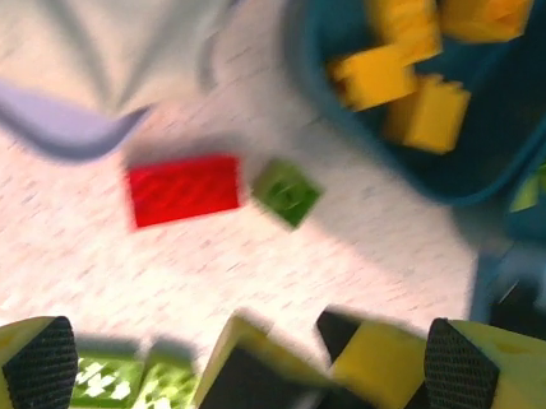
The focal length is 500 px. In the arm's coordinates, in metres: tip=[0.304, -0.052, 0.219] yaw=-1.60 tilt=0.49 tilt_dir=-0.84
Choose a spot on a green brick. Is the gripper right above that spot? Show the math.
Green brick: pixel (285, 191)
Where the gripper would land: (127, 181)
Gap right in the picture ≈ 0.091 m
Gap up in the picture ≈ -0.011 m
Picture right, in the arm's axes = (cos(yaw), sin(yaw)) = (cos(-1.60), sin(-1.60)) = (-0.029, -1.000)
Picture up, in the arm's axes = (-sin(yaw), cos(yaw)) = (1.000, -0.029)
Move = gap right * picture right + gap up * picture up = 0.091 * (-0.029, -1.000) + (-0.011) * (1.000, -0.029) = (-0.014, -0.091) m
New position = tip + move = (0.304, -0.052) + (-0.014, -0.091) = (0.290, -0.143) m
Distance to move = sqrt((-0.014)^2 + (-0.091)^2) = 0.092 m
Lined up (within 0.02 m)? 0.092 >= 0.02, so no
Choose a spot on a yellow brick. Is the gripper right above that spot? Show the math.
Yellow brick: pixel (424, 121)
Where the gripper would land: (127, 181)
Gap right in the picture ≈ 0.176 m
Gap up in the picture ≈ 0.029 m
Picture right, in the arm's axes = (cos(yaw), sin(yaw)) = (cos(-1.60), sin(-1.60)) = (-0.029, -1.000)
Picture up, in the arm's axes = (-sin(yaw), cos(yaw)) = (1.000, -0.029)
Move = gap right * picture right + gap up * picture up = 0.176 * (-0.029, -1.000) + 0.029 * (1.000, -0.029) = (0.024, -0.177) m
New position = tip + move = (0.304, -0.052) + (0.024, -0.177) = (0.328, -0.229) m
Distance to move = sqrt(0.024^2 + (-0.177)^2) = 0.179 m
Lined up (within 0.02 m)? 0.179 >= 0.02, so no
